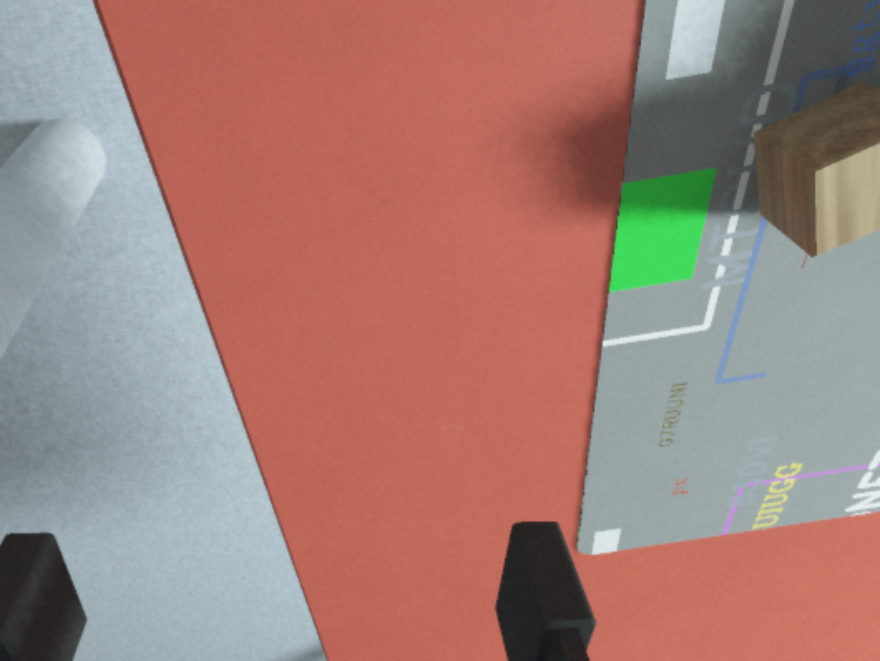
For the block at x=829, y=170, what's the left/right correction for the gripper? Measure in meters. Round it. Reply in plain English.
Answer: The side-to-side move that centers the gripper on the block at x=829, y=170 is 0.15 meters to the right.
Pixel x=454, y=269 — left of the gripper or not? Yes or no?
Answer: No.
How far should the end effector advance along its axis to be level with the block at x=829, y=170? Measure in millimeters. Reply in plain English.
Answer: Only counting the approach direction, the block at x=829, y=170 is forward of the fingertip plane by 107 millimeters.
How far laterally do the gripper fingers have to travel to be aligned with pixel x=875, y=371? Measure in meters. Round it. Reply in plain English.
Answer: The horizontal offset in the image from the tool tip to pixel x=875, y=371 is 0.25 meters to the right.
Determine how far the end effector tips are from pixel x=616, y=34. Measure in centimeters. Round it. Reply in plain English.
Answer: Distance from the claw tips to pixel x=616, y=34 is estimated at 18 centimeters.
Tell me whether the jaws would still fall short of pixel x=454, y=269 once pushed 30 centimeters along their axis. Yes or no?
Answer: No.
